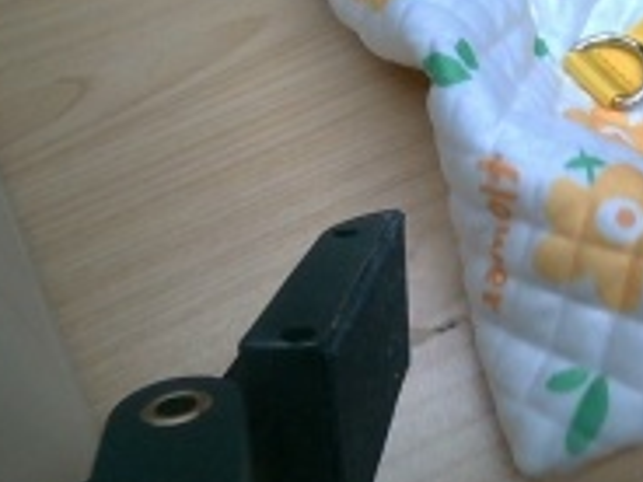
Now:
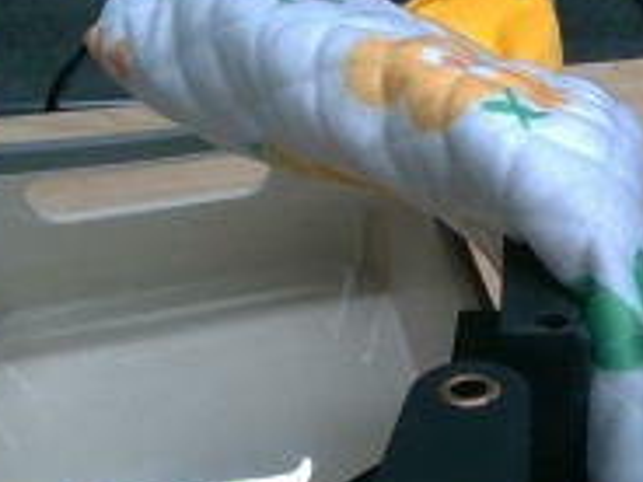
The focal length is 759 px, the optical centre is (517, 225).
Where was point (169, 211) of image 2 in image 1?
out of view
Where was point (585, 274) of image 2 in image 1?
moved
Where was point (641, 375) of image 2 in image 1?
moved
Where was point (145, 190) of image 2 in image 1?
out of view
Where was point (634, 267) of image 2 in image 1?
moved
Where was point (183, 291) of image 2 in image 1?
out of view
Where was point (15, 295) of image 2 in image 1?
out of view
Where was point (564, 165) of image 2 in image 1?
moved
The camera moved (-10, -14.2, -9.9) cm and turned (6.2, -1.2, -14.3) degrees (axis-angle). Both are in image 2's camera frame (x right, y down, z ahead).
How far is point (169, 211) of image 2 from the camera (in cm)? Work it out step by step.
In image 1: out of view, so can't triangulate
Depth ≈ 28.8 cm
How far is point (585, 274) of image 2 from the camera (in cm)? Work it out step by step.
In image 1: it moved, so can't triangulate
Depth ≈ 8.7 cm
